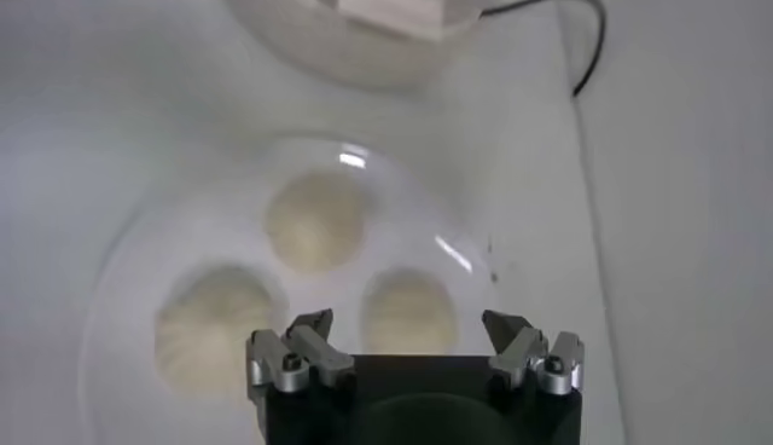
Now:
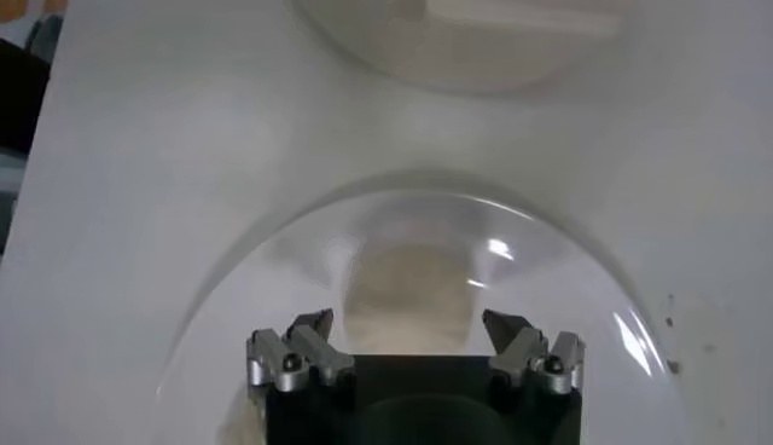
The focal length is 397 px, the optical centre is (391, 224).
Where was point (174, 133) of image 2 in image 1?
[124, 51]
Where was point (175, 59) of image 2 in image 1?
out of view
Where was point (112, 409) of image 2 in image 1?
[52, 265]
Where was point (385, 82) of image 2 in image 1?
[305, 41]
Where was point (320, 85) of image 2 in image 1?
[253, 35]
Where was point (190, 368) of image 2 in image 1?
[134, 228]
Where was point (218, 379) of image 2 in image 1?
[157, 240]
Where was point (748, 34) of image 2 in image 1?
[546, 52]
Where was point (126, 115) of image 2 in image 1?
[77, 29]
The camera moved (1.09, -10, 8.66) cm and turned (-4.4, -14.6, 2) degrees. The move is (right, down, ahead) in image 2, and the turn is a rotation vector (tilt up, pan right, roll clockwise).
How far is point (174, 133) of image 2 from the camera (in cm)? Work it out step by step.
Same point in image 1: (124, 51)
Lens distortion: small
Corrected for the turn = (124, 51) rotated by (4.4, 14.6, -2) degrees = (240, 45)
Parallax in y = 45 - 133 = -88 px
Pixels from centre = 45 - 224 = -179 px
Depth = (focal length * move down - pixels from centre * move ahead) / parallax = (397 * (-10) - (-179) * 8.66) / (-88) = (-3970 - (-1550.14)) / (-88) = -2419.86 / (-88) = 27.5 cm
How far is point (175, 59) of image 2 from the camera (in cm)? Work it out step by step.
Same point in image 1: out of view, so can't triangulate
Estimated depth ~ 28.1 cm
